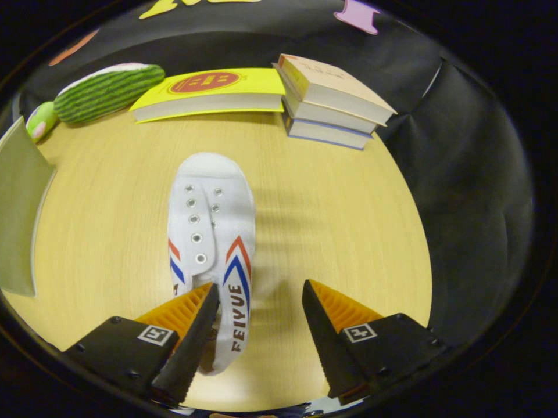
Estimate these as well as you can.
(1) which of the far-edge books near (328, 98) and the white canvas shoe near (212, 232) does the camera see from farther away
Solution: the far-edge books
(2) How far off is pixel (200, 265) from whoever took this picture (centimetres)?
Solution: 12.9 cm
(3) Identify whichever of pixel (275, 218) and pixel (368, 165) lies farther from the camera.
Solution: pixel (368, 165)
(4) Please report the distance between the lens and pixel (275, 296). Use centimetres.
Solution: 17.9 cm
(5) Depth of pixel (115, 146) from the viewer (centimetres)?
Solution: 21.9 cm
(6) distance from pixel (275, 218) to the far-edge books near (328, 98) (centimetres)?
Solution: 22.7 cm
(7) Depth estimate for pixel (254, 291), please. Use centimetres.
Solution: 17.6 cm
